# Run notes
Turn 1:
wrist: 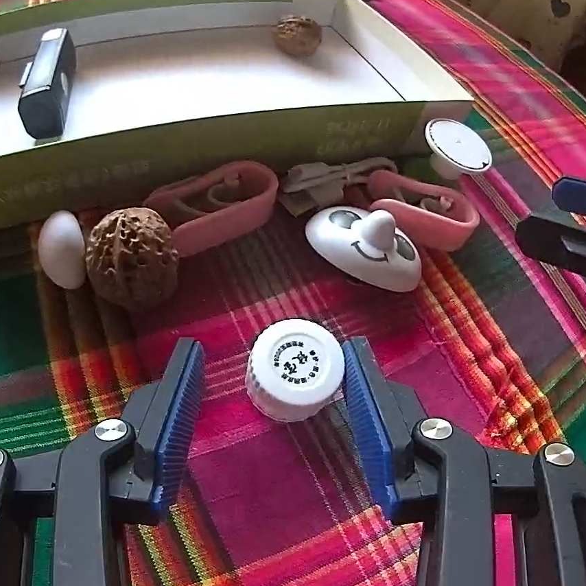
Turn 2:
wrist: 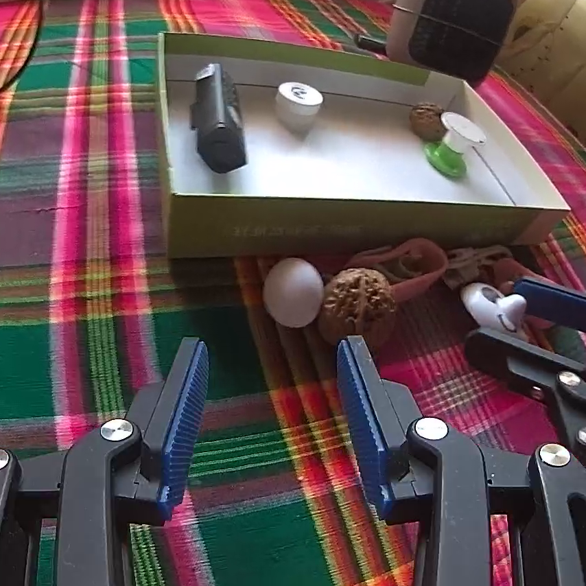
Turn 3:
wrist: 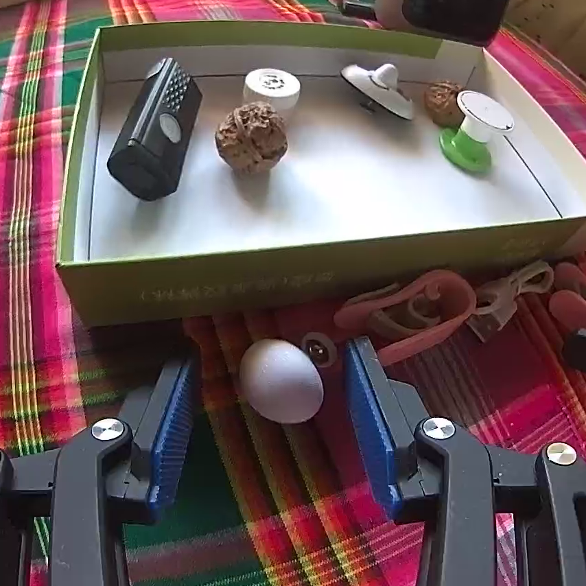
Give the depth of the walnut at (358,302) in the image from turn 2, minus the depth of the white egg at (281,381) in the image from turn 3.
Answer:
1.6 in
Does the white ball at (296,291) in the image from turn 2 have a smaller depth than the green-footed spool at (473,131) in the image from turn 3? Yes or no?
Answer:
yes
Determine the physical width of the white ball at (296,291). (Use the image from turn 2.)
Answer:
about 0.9 in
